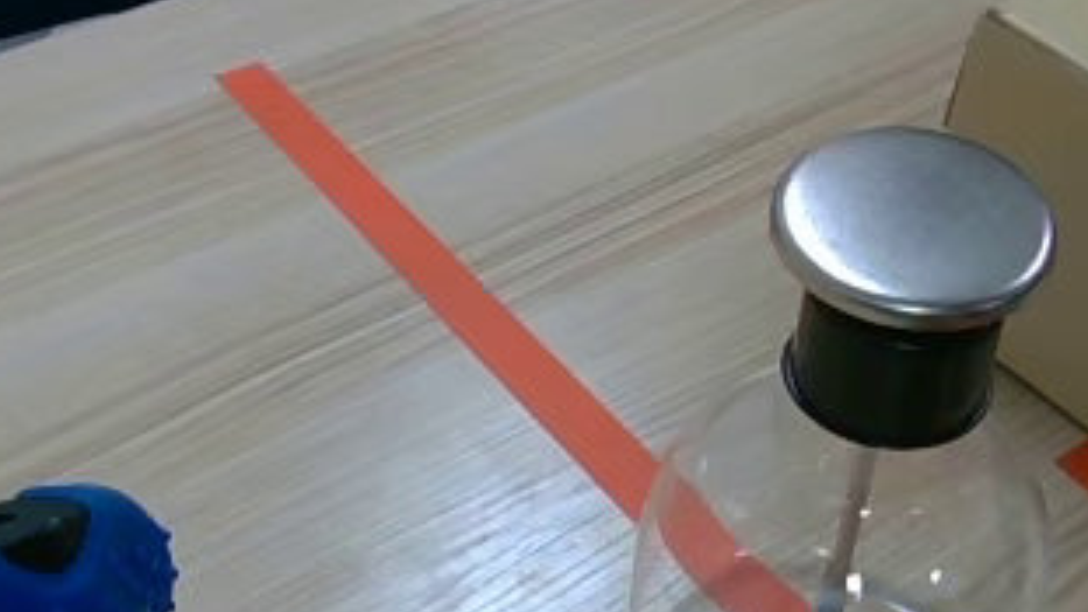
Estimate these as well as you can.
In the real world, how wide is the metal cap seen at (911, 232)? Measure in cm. Something like 5cm.
